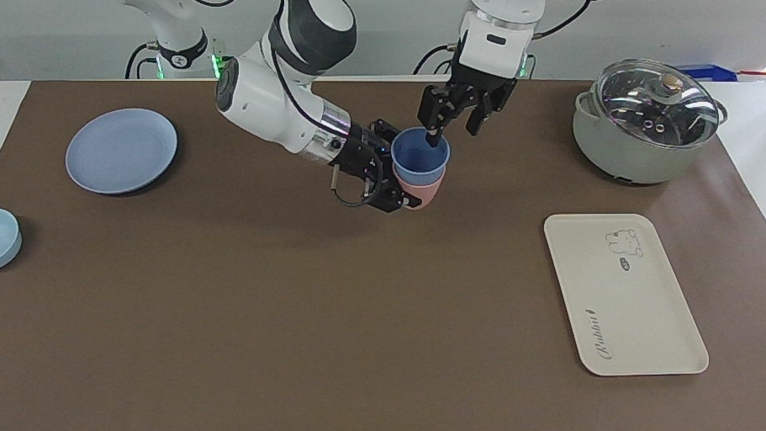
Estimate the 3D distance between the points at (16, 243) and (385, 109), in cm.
79.6
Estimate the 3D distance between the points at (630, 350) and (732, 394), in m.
0.17
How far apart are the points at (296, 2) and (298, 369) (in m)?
0.57
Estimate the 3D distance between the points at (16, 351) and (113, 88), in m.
0.61
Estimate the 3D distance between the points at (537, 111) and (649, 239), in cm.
36.8
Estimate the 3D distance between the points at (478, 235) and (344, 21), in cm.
53.7
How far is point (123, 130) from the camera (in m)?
1.13
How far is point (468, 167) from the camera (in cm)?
110.2
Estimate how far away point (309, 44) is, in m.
0.65
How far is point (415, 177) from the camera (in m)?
0.75
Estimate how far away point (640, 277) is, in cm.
95.4
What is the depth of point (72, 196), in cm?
104.2
